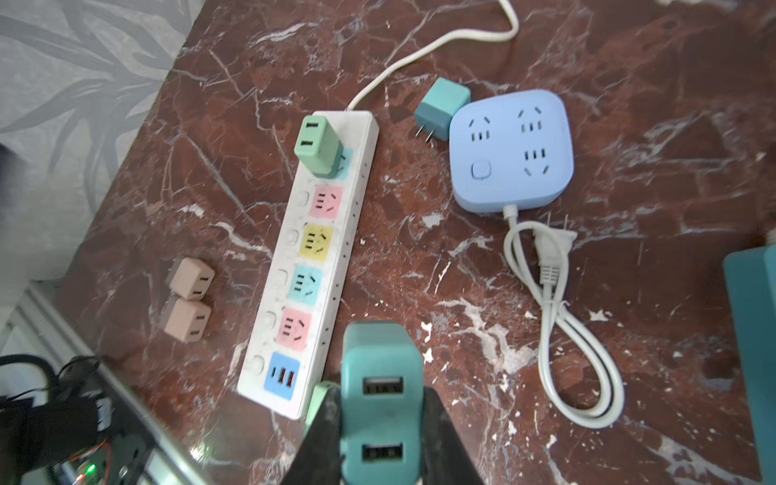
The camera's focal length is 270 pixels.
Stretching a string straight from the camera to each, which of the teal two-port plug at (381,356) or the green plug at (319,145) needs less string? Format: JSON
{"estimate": "the teal two-port plug"}
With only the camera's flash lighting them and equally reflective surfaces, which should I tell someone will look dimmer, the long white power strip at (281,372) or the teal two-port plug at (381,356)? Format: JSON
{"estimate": "the long white power strip"}
